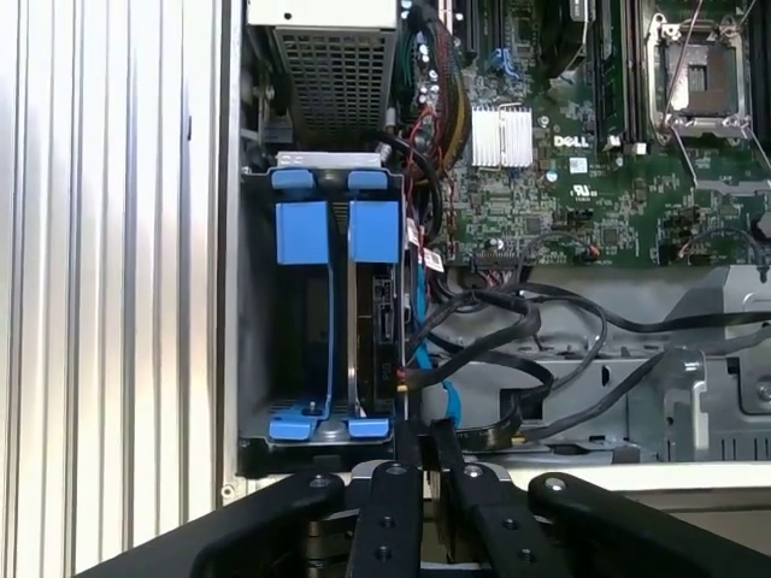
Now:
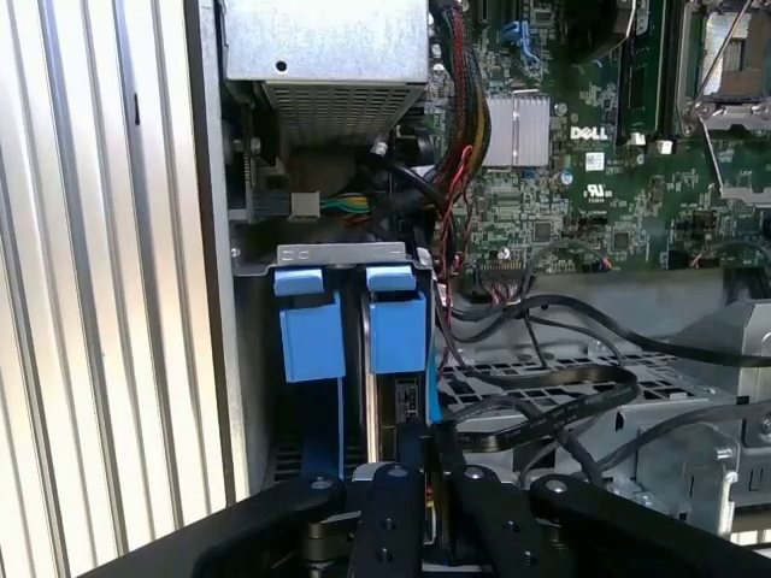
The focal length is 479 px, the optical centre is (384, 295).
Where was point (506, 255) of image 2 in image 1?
[500, 246]
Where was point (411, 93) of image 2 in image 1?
[387, 44]
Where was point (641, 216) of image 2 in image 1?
[627, 214]
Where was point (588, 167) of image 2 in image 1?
[572, 170]
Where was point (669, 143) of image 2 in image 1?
[643, 145]
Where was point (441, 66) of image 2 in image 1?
[437, 86]
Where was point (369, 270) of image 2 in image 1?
[350, 173]
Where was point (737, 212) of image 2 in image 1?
[723, 213]
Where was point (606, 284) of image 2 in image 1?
[600, 280]
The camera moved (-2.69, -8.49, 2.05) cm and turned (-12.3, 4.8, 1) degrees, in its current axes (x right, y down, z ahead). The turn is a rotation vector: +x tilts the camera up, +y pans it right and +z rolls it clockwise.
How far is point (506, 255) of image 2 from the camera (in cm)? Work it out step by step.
Match in image 1: (500, 246)
Lens distortion: small
With the camera's turn undone = (500, 246) rotated by (12.3, -4.8, -1) degrees = (461, 138)
Parallax in y = 138 − 255 = -117 px
Pixels from centre = 138 − 295 = -157 px
Depth = (focal length × move down − pixels from centre × move ahead) ÷ parallax = (479 × (-8.49) − (-157) × 2.05) ÷ (-117) = (-4066.71 − (-321.85)) ÷ (-117) = -3744.86 ÷ (-117) = 32.0 cm
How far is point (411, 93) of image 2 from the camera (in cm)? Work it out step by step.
Match in image 1: (387, 44)
Lens distortion: small
With the camera's turn undone = (387, 44) rotated by (12.3, -4.8, -1) degrees = (338, -107)
Parallax in y = -107 − 93 = -200 px
Pixels from centre = -107 − 295 = -402 px
Depth = (focal length × move down − pixels from centre × move ahead) ÷ parallax = (479 × (-8.49) − (-402) × 2.05) ÷ (-200) = (-4066.71 − (-824.1)) ÷ (-200) = -3242.61 ÷ (-200) = 16.2 cm
